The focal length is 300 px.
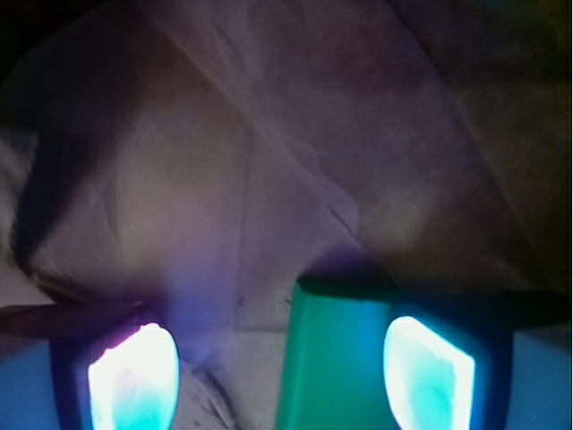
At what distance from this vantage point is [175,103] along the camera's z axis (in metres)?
0.09

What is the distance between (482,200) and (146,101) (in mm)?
117

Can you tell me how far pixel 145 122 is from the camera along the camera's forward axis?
0.298ft

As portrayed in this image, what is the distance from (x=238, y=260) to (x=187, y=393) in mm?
48

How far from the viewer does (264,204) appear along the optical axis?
0.10m

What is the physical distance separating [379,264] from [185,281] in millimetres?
66

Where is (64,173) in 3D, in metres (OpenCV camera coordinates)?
(-0.065, -0.014, 0.089)

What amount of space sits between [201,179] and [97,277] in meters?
0.05

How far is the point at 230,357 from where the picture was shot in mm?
97

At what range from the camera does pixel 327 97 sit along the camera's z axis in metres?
0.10

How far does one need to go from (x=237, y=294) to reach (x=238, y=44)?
80 mm

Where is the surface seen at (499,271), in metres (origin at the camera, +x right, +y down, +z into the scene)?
(0.083, 0.019, 0.102)

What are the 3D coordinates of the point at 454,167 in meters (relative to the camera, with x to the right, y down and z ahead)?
(0.062, -0.018, 0.098)

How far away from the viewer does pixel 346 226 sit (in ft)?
0.33

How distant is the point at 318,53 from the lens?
9.0 cm

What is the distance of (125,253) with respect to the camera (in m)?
0.09

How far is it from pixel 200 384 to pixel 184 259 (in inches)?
1.67

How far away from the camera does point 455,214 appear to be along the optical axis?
0.327 ft
